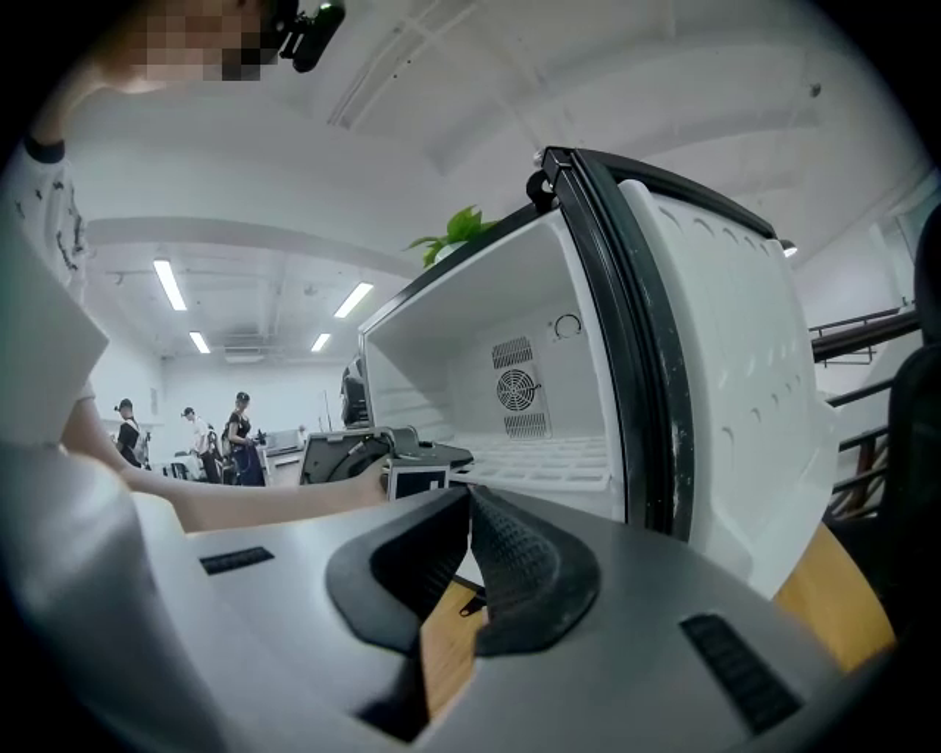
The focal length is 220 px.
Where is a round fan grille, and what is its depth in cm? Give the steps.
Position in the image: (515, 389)
Opposite edges: (501, 376), (529, 404)
Size in the image = √((529 - 501)² + (404 - 376)²) = 40 px
True size ≈ 7.8 cm
Depth = focal length · true size / size in the image = 220 · 7.8 / 40 = 42.9 cm
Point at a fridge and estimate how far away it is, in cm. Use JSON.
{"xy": [615, 353], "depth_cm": 12.4}
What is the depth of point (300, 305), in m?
3.27
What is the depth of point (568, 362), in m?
0.36
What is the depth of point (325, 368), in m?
4.88
